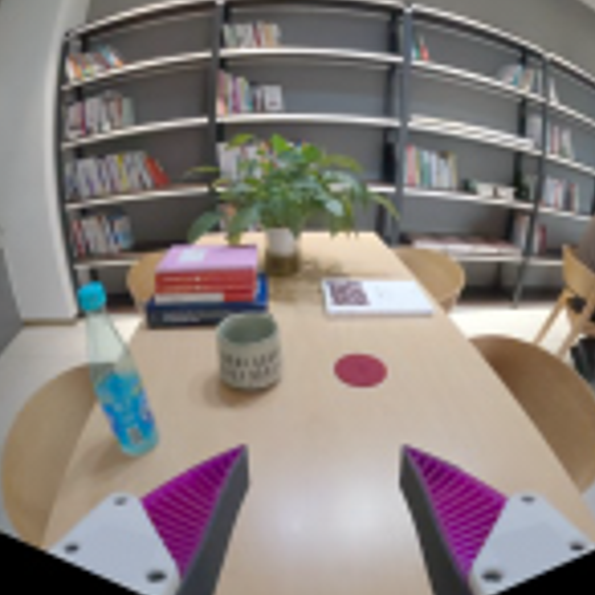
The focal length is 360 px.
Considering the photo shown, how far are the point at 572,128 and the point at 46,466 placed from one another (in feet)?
11.59

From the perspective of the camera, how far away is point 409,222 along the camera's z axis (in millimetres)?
2364

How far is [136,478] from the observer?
1.216 ft

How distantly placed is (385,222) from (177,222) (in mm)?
1402

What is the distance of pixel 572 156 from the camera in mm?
2091

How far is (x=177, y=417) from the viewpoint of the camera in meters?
0.48

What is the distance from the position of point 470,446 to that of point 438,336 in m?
0.29

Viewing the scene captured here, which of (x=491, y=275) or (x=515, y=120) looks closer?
(x=515, y=120)

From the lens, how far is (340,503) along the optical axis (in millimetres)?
352

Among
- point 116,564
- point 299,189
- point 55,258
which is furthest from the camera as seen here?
point 55,258

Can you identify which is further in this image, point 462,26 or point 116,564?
point 462,26

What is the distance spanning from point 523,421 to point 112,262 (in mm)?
2275

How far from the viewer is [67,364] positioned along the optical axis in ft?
5.87

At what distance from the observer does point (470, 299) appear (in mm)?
2424

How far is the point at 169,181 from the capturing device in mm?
2110

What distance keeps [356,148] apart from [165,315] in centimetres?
189.8

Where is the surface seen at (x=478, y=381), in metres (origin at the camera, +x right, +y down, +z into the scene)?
(0.308, 0.141, 0.540)

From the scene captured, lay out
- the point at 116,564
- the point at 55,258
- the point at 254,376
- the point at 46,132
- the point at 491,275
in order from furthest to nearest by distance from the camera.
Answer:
the point at 491,275
the point at 55,258
the point at 46,132
the point at 254,376
the point at 116,564

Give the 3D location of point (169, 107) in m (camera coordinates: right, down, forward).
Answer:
(-0.835, -1.214, 1.937)

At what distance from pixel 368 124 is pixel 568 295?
1.63 metres

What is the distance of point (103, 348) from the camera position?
1.153ft

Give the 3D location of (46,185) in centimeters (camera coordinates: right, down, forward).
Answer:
(-160.1, -72.4, 174.3)

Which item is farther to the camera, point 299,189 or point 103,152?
point 103,152
